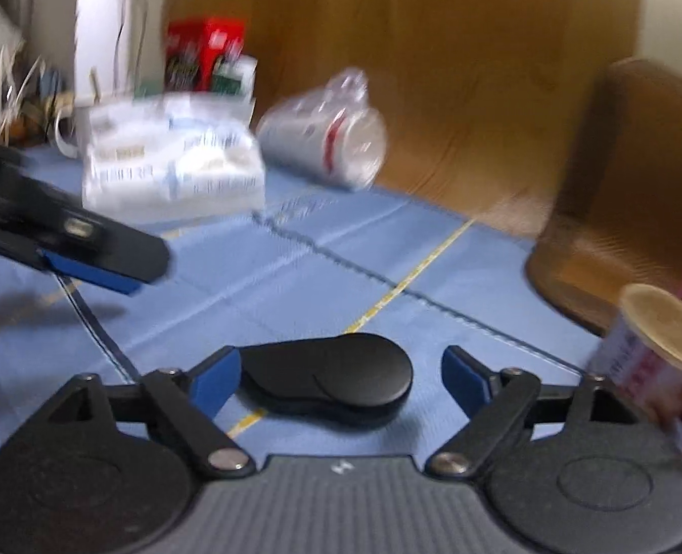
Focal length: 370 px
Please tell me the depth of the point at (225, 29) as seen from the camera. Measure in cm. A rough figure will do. Depth: 41 cm.
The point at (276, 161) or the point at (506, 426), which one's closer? The point at (506, 426) sits closer.
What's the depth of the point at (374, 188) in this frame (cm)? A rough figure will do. I'd estimate 43 cm.
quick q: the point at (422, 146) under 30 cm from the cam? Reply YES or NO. NO
